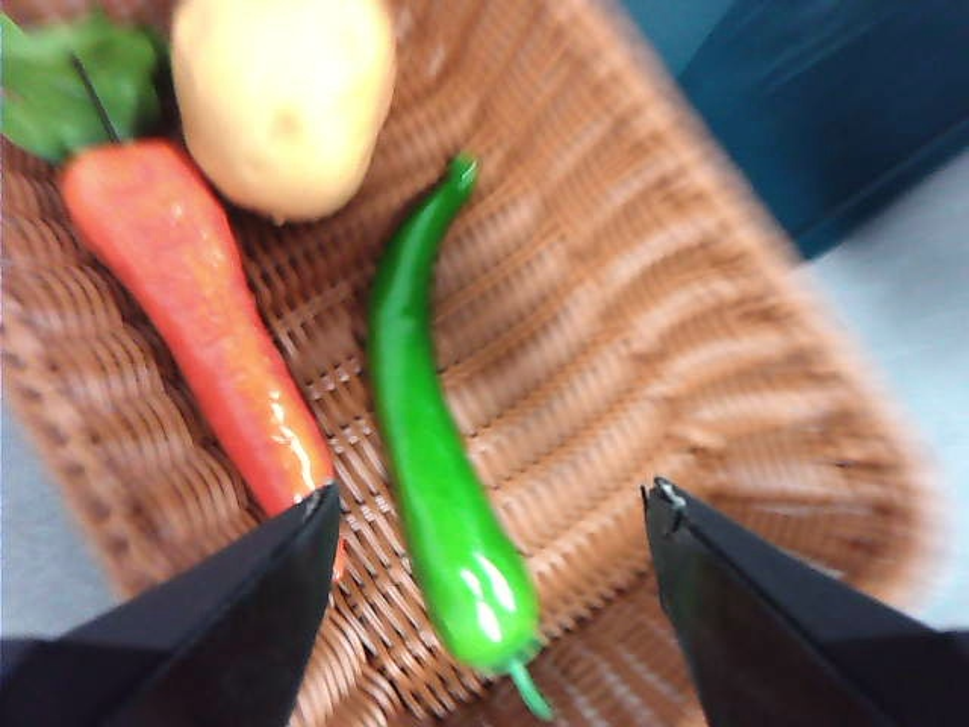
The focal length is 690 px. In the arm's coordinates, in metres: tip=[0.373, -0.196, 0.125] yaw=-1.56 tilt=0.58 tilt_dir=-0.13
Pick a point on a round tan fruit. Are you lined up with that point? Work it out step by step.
Round tan fruit: pixel (288, 99)
Where the gripper would land: (475, 506)
Offset right in the picture ≈ -0.053 m
Offset up in the picture ≈ 0.111 m
Picture right, in the arm's axes = (cos(yaw), sin(yaw)) = (cos(-1.56), sin(-1.56)) = (0.011, -1.000)
Picture up, in the arm's axes = (-sin(yaw), cos(yaw)) = (1.000, 0.011)
Move = offset right * picture right + offset up * picture up = -0.053 * (0.011, -1.000) + 0.111 * (1.000, 0.011) = (0.110, 0.054) m
Goal = tip + move = (0.373, -0.196) + (0.110, 0.054) = (0.483, -0.142) m
Distance to move = sqrt(0.110^2 + 0.054^2) = 0.123 m
Lined up (within 0.02 m)? 0.123 >= 0.02, so no
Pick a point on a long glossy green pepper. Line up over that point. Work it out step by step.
Long glossy green pepper: pixel (439, 453)
Where the gripper would land: (475, 506)
Offset right in the picture ≈ -0.011 m
Offset up in the picture ≈ 0.015 m
Picture right, in the arm's axes = (cos(yaw), sin(yaw)) = (cos(-1.56), sin(-1.56)) = (0.011, -1.000)
Picture up, in the arm's axes = (-sin(yaw), cos(yaw)) = (1.000, 0.011)
Move = offset right * picture right + offset up * picture up = -0.011 * (0.011, -1.000) + 0.015 * (1.000, 0.011) = (0.015, 0.011) m
Goal = tip + move = (0.373, -0.196) + (0.015, 0.011) = (0.388, -0.185) m
Distance to move = sqrt(0.015^2 + 0.011^2) = 0.019 m
Already lined up (within 0.02 m)? 0.019 < 0.02, so yes
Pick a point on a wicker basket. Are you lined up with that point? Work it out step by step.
Wicker basket: pixel (680, 380)
Where the gripper would land: (475, 506)
Offset right in the picture ≈ 0.075 m
Offset up in the picture ≈ 0.044 m
Picture right, in the arm's axes = (cos(yaw), sin(yaw)) = (cos(-1.56), sin(-1.56)) = (0.011, -1.000)
Picture up, in the arm's axes = (-sin(yaw), cos(yaw)) = (1.000, 0.011)
Move = offset right * picture right + offset up * picture up = 0.075 * (0.011, -1.000) + 0.044 * (1.000, 0.011) = (0.045, -0.075) m
Goal = tip + move = (0.373, -0.196) + (0.045, -0.075) = (0.418, -0.271) m
Distance to move = sqrt(0.045^2 + (-0.075)^2) = 0.087 m
Lined up (within 0.02 m)? 0.087 >= 0.02, so no
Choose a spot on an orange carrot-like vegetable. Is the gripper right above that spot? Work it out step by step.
Orange carrot-like vegetable: pixel (196, 303)
Where the gripper would land: (475, 506)
Offset right in the picture ≈ -0.080 m
Offset up in the picture ≈ 0.058 m
Picture right, in the arm's axes = (cos(yaw), sin(yaw)) = (cos(-1.56), sin(-1.56)) = (0.011, -1.000)
Picture up, in the arm's axes = (-sin(yaw), cos(yaw)) = (1.000, 0.011)
Move = offset right * picture right + offset up * picture up = -0.080 * (0.011, -1.000) + 0.058 * (1.000, 0.011) = (0.057, 0.081) m
Goal = tip + move = (0.373, -0.196) + (0.057, 0.081) = (0.430, -0.115) m
Distance to move = sqrt(0.057^2 + 0.081^2) = 0.099 m
Lined up (within 0.02 m)? 0.099 >= 0.02, so no
